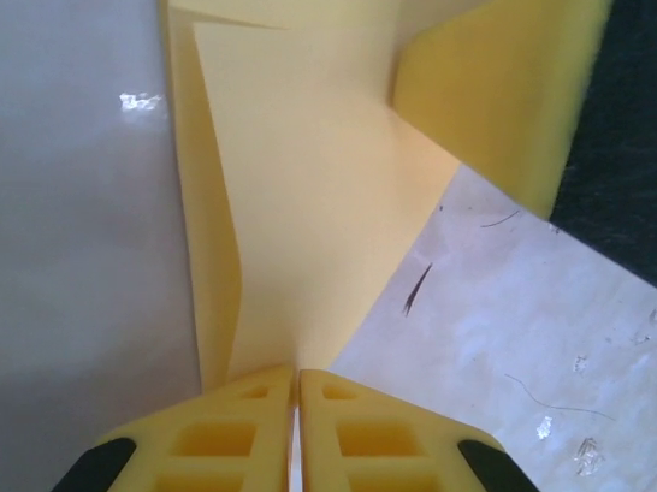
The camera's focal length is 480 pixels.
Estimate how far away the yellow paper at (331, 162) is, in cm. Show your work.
Physical span ≈ 6.1 cm
Endpoints: (320, 32), (348, 337)
Apparent span = sqrt((348 - 320)^2 + (337 - 32)^2) = 306 px
Distance = focal length * physical span / apparent span = 480 * 6.1 / 306 = 9.6 cm
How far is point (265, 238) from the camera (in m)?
0.086
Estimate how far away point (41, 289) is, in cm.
7.1
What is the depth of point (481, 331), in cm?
12.5
